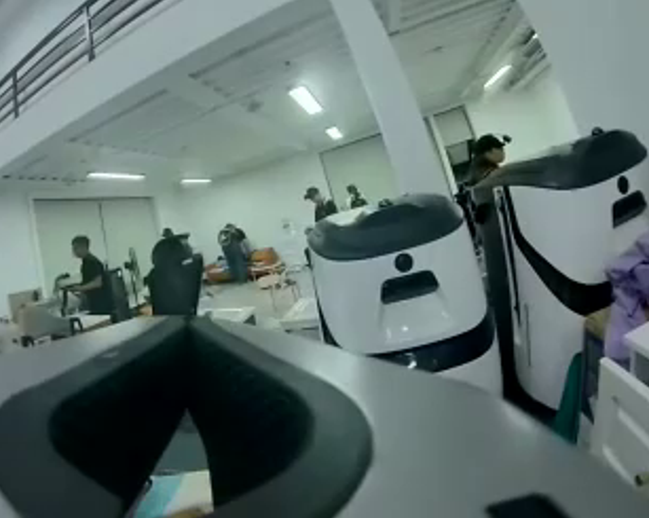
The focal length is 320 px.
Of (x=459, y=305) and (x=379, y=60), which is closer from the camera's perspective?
(x=459, y=305)

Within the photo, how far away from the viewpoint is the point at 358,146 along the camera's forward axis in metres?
6.547

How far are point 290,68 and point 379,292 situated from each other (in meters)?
2.998

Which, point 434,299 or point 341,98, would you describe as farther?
point 341,98

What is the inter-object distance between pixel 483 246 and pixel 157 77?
246.3 cm

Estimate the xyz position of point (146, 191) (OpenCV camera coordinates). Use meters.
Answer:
(-3.731, -1.327, 6.042)

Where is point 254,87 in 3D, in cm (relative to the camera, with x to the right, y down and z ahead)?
(-70.2, -194.9, 330.0)

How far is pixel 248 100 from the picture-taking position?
338.8 cm

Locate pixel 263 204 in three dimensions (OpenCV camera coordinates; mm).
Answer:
(-1217, -1100, 6536)

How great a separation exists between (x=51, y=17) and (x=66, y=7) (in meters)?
0.349

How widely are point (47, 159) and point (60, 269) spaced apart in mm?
2407

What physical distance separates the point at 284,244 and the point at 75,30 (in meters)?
5.300

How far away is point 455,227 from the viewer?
3.480 ft

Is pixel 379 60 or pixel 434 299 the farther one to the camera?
pixel 379 60

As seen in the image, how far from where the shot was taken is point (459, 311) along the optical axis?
1060 millimetres

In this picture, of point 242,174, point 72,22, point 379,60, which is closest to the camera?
point 379,60

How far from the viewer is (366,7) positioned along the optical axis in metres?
1.577

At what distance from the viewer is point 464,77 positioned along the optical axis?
17.689 feet

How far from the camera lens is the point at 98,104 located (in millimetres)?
2076

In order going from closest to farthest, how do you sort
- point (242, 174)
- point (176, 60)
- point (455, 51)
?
1. point (176, 60)
2. point (455, 51)
3. point (242, 174)

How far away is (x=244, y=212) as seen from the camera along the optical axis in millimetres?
6576

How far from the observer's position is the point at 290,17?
181.5 cm

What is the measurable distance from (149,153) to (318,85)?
2860mm
